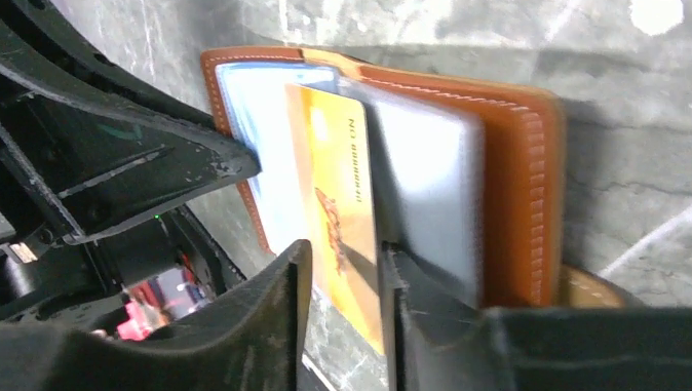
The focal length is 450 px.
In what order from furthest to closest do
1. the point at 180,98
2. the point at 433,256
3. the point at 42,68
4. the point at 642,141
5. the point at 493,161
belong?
1. the point at 180,98
2. the point at 42,68
3. the point at 433,256
4. the point at 493,161
5. the point at 642,141

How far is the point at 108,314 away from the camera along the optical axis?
0.395 metres

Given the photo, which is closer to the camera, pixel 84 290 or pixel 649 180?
pixel 649 180

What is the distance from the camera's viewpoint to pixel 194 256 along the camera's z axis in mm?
395

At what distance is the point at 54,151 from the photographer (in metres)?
0.184

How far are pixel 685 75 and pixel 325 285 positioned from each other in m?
0.140

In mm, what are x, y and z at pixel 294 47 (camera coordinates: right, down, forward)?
(-18, -51, 153)

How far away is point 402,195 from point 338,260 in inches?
1.97

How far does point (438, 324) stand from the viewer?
7.7cm

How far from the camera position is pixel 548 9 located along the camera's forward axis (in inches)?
3.24

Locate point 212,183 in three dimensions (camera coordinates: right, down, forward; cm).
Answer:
(-5.8, -0.5, 19.5)

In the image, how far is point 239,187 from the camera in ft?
0.741

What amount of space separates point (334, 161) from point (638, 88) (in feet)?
0.281

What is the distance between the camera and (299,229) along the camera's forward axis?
0.184 m

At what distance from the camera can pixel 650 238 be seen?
82 mm

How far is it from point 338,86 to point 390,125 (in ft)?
0.078

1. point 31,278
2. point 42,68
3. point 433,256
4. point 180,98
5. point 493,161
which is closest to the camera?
point 493,161

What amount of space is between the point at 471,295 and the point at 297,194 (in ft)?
0.272

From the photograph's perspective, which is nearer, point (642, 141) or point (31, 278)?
point (642, 141)

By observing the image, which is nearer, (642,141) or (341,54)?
(642,141)

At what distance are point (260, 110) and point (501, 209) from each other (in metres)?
0.106

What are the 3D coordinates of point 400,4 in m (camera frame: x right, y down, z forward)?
(0.014, -0.048, 0.112)

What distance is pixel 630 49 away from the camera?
0.241 feet
